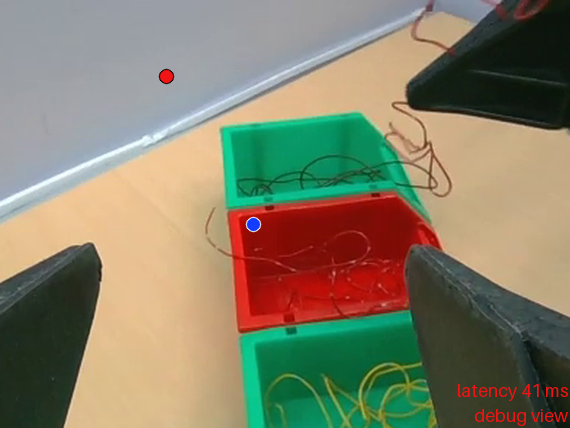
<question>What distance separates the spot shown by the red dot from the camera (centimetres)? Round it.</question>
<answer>~66 cm</answer>
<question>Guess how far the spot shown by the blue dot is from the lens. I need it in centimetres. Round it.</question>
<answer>~46 cm</answer>
